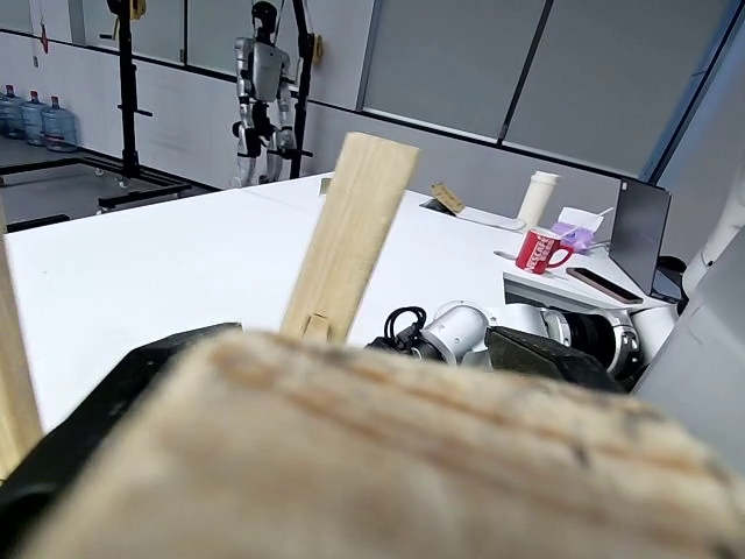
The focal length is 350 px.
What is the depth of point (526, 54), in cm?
203.4
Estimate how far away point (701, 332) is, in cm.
20.7
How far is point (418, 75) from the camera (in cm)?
219.7
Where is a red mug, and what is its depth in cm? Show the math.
Position in the image: (541, 243)
Endpoints: (523, 245), (565, 261)
Size in the image = sqrt((565 - 523)^2 + (261 - 245)^2) = 45 px
Actual size ≈ 10.8 cm
Distance = focal length * actual size / size in the image = 350 * 10.8 / 45 = 84.0 cm
